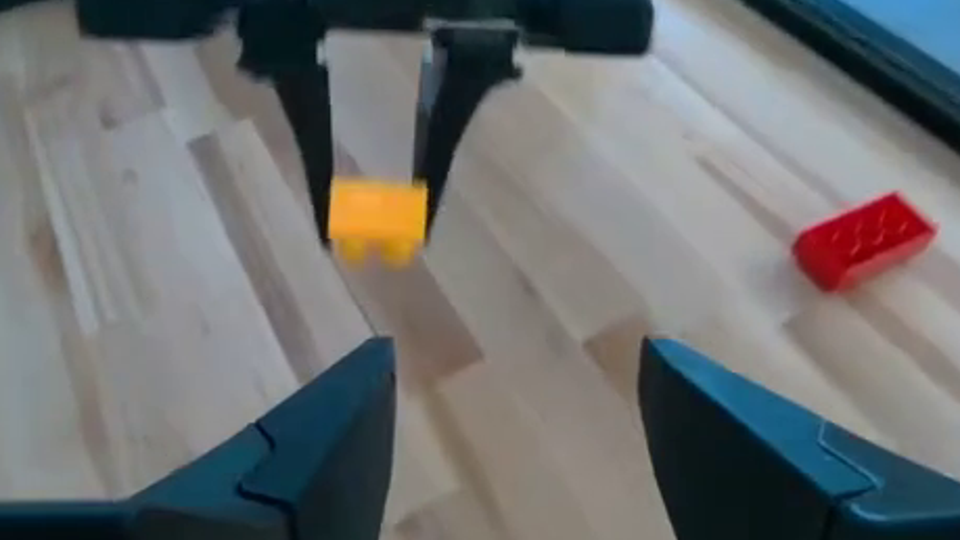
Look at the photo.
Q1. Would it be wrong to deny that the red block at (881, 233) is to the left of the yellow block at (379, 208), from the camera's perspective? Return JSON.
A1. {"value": "no"}

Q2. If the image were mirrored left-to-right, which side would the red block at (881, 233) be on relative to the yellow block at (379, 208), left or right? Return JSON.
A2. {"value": "left"}

